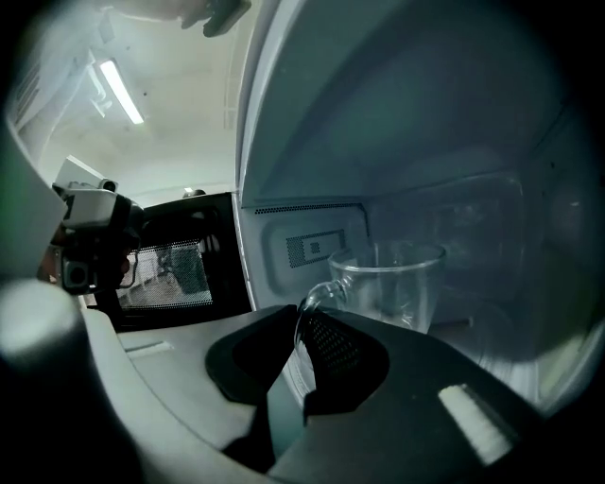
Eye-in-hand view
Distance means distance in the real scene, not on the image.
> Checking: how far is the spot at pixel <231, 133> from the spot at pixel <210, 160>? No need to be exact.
0.7 meters
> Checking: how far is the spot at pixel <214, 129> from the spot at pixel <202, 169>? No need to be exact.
0.9 meters
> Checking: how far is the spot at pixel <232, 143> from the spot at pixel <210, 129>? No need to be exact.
0.6 meters
